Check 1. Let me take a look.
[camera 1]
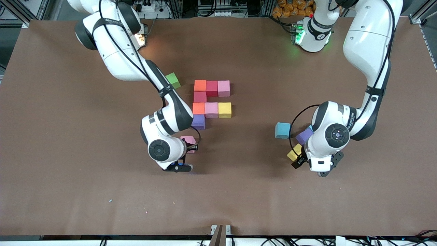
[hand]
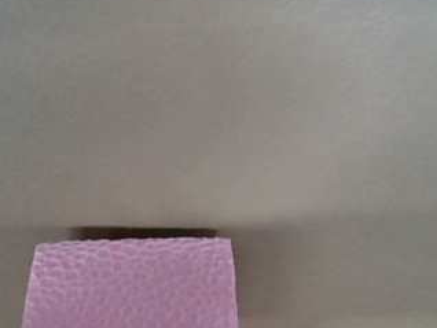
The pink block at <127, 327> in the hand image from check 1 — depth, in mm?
138
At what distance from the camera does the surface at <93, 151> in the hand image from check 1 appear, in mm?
162
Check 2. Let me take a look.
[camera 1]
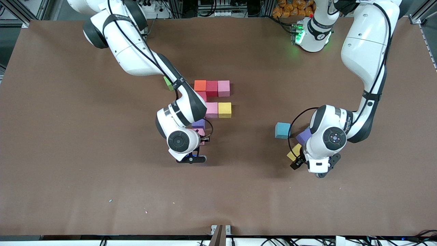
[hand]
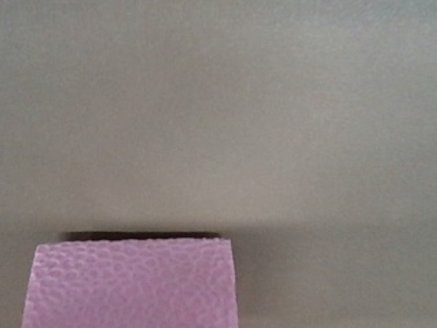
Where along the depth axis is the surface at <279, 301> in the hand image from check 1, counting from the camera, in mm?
185
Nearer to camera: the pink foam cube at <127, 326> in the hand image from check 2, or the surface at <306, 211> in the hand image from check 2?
pink foam cube at <127, 326> in the hand image from check 2
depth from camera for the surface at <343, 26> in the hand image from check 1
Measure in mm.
149
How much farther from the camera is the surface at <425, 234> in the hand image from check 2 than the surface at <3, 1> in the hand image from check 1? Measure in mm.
31
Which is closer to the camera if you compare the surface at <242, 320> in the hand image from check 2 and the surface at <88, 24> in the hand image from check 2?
surface at <88, 24> in the hand image from check 2
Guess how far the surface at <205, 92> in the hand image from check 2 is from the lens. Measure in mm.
153
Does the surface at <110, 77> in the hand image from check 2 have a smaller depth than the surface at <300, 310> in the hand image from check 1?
yes
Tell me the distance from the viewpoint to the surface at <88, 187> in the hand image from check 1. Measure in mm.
167
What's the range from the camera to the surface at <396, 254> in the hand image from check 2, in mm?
178
